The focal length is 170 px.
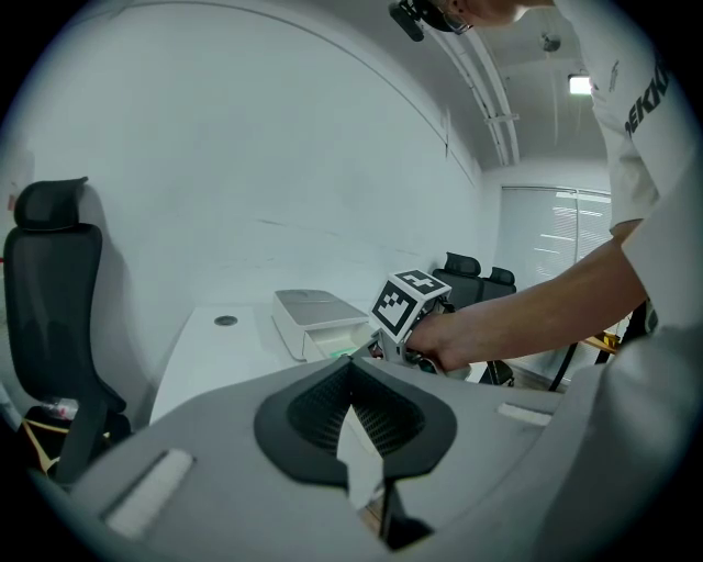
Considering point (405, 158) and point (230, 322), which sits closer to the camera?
point (230, 322)

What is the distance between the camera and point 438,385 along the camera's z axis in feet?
0.223

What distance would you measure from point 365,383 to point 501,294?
2190 mm

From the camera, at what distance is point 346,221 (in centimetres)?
73.1

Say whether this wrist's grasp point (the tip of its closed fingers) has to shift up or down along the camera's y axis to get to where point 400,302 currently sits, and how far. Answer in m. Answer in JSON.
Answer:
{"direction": "up", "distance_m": 0.024}

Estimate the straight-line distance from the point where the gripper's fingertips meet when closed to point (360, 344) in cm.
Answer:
31.0

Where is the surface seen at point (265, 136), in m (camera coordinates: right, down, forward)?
(-0.315, -0.517, 0.452)

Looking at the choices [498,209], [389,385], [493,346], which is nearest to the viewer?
[389,385]

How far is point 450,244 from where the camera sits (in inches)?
56.85

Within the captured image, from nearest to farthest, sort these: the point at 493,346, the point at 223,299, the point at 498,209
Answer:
1. the point at 493,346
2. the point at 223,299
3. the point at 498,209

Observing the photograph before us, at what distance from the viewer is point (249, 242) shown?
20.31 inches

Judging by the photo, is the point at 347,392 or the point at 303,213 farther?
the point at 303,213

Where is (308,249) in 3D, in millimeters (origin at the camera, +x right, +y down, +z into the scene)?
(-176, -116, 650)

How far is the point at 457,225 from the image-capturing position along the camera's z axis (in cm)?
149.1

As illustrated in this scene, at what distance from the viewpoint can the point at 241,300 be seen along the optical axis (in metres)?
0.529

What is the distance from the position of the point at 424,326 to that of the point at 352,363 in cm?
13.5

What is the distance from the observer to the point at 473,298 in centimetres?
120.0

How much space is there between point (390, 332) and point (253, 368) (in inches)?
10.84

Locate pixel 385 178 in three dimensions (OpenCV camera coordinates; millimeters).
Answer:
(182, -549, 819)

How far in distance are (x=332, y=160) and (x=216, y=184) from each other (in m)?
0.465

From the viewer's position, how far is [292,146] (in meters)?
0.521

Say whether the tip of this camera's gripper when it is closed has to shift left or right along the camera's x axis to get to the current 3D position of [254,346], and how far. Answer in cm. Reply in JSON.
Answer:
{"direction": "left", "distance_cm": 23.6}

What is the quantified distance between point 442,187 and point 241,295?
1.586 meters

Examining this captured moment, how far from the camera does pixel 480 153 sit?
6.277ft

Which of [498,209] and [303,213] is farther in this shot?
[498,209]

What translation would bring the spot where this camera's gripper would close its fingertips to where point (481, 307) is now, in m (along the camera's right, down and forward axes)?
(0.149, -0.018, 0.059)

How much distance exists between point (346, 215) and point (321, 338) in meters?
0.556
